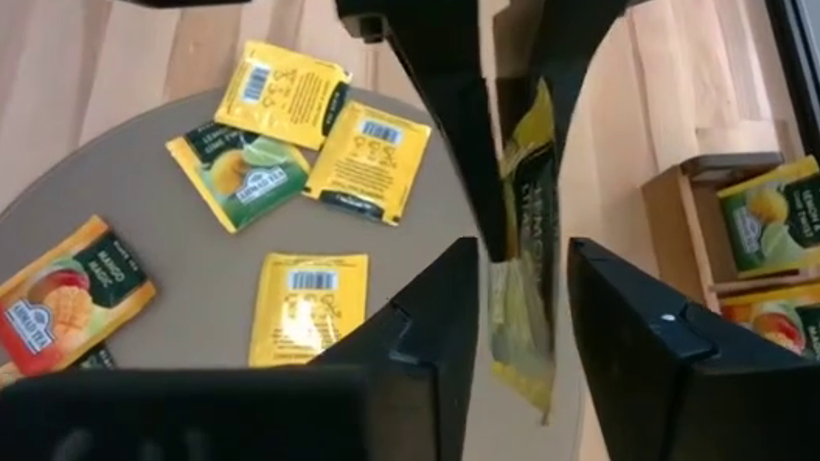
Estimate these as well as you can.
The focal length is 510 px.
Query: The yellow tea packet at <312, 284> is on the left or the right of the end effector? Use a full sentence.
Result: Compared with the jaws, the yellow tea packet at <312, 284> is off to the left.
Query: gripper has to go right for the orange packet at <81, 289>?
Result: no
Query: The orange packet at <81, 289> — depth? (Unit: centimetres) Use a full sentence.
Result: The camera is separated from the orange packet at <81, 289> by 28.8 cm.
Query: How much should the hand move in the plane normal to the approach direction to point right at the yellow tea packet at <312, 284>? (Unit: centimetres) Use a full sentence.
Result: Move the gripper 11.7 cm to the left and 11.6 cm down.
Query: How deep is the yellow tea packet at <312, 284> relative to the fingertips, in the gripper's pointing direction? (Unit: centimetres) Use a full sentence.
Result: The yellow tea packet at <312, 284> lies ahead of the gripper tips, along the gripper axis, by 17.4 cm.
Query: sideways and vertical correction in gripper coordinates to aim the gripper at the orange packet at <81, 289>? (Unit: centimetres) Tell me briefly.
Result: Move 24.3 cm to the left and 10.5 cm down.
